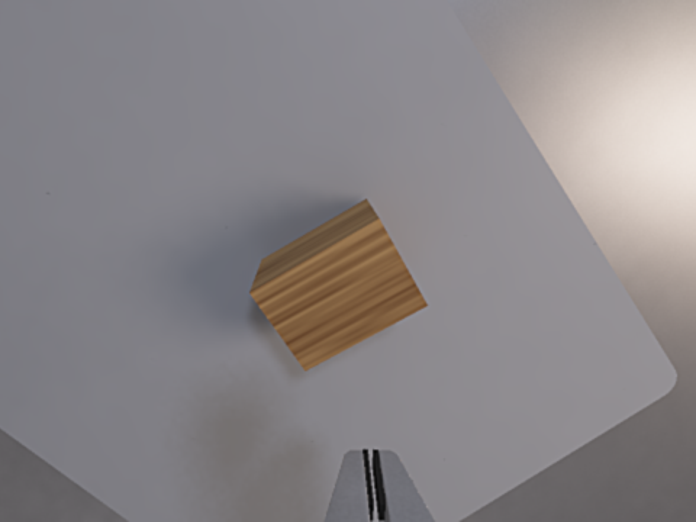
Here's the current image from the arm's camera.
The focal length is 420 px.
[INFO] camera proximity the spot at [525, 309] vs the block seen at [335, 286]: The block seen at [335, 286]
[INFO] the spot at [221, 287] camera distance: 17.8 cm
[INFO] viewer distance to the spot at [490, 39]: 15.7 cm
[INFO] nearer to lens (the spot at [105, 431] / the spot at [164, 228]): The spot at [164, 228]
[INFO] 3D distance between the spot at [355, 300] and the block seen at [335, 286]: 0.9 cm
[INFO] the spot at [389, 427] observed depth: 20.8 cm
